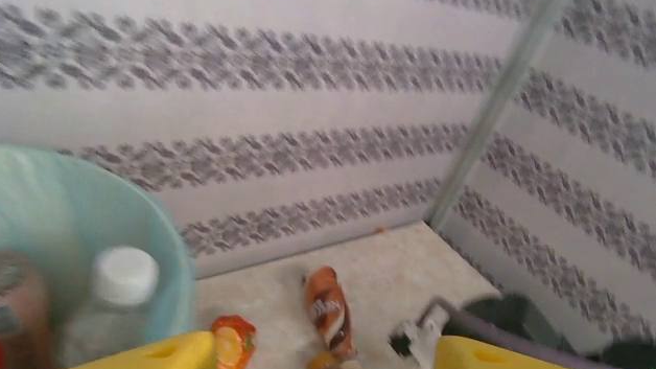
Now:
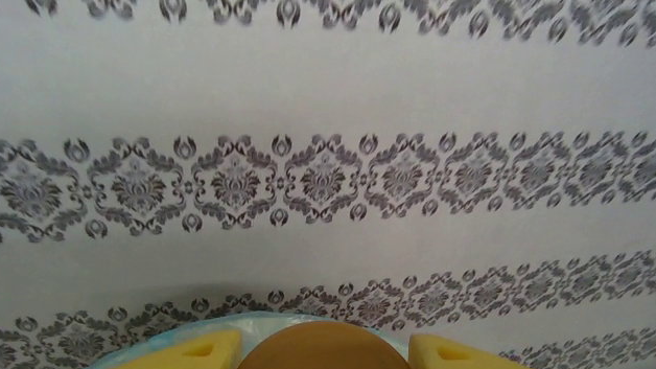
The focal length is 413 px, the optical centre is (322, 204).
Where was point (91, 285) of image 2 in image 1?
out of view
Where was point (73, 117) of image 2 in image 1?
out of view
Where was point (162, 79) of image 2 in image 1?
out of view
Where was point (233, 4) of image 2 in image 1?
out of view
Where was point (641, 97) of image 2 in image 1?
[279, 5]
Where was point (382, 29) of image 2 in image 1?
out of view
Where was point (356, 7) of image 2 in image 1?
out of view
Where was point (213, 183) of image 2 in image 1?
out of view
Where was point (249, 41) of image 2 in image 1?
out of view
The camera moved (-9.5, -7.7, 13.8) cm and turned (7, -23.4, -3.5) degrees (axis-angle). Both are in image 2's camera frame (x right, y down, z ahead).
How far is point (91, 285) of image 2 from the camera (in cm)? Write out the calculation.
In image 1: out of view, so can't triangulate
Estimated depth ≈ 28.6 cm
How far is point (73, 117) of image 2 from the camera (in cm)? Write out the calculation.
In image 1: out of view, so can't triangulate
Estimated depth ≈ 22.5 cm
